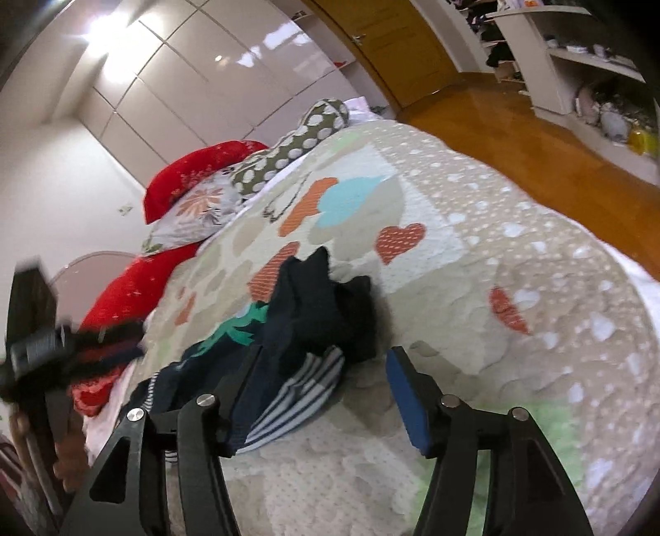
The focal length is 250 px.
What's the depth of point <224, 202> in this frame?
[A] 36.5 cm [B] 77.3 cm [C] 17.2 cm
Answer: [B] 77.3 cm
Tell me the distance from the camera to point <297, 108>.
[A] 169.5 cm [B] 304.0 cm
Answer: [A] 169.5 cm
From the camera, how far is point <422, 234>?
[A] 5.4 cm [B] 18.5 cm [C] 34.2 cm [D] 10.0 cm
Answer: [B] 18.5 cm
Tell me the distance from the camera to point <525, 345>.
[A] 3.9 cm [B] 5.8 cm [C] 8.6 cm [D] 12.8 cm
Answer: [C] 8.6 cm
Point <360, 425> nearer to the lens than point <460, 405>?
[A] Yes [B] No
Answer: [B] No
30 cm — is point <381, 203> closer than that to the camera?
[A] No [B] Yes
Answer: [B] Yes
From point <224, 202>, how far is point <422, 234>?
[A] 75.9 cm [B] 157.4 cm
Answer: [A] 75.9 cm
